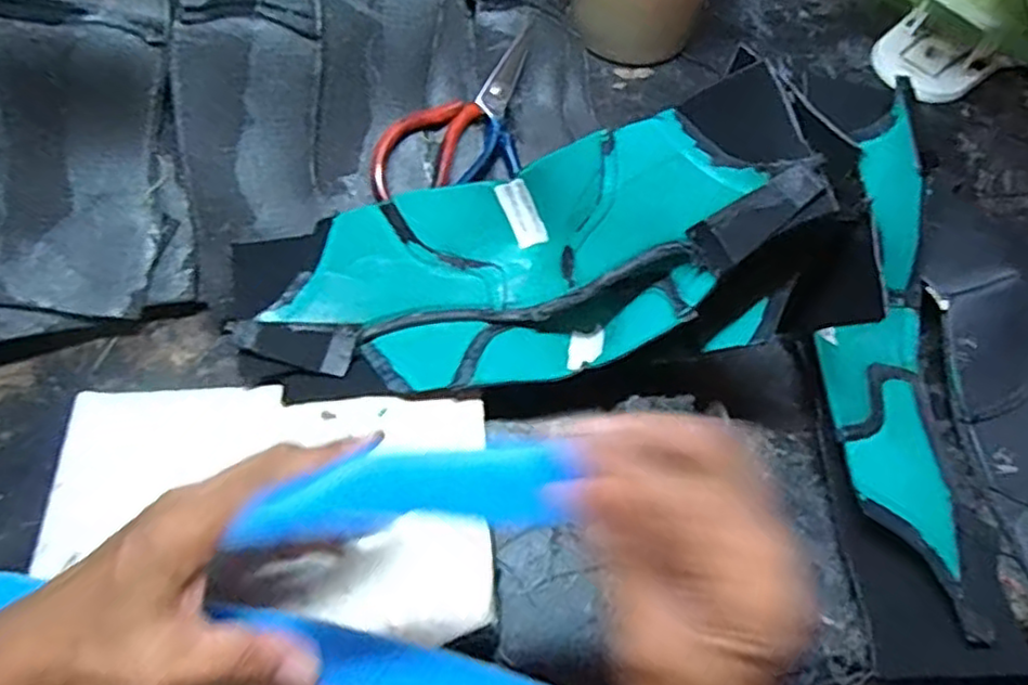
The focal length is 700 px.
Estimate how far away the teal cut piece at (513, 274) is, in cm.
40.5
